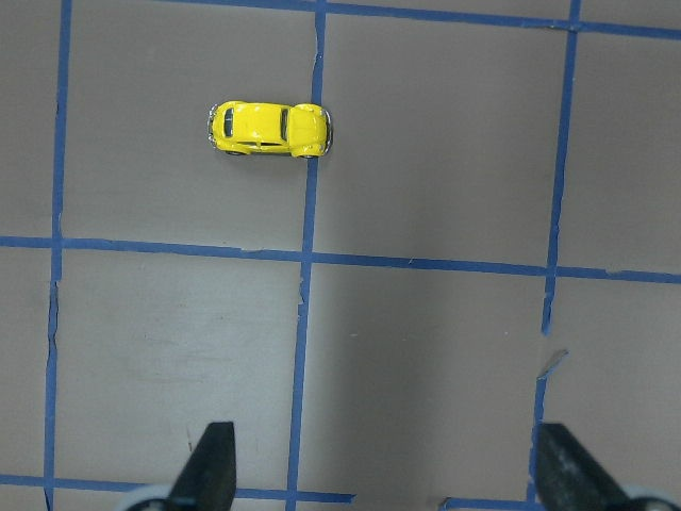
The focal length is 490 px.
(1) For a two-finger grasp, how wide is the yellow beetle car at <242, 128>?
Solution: 4.3cm
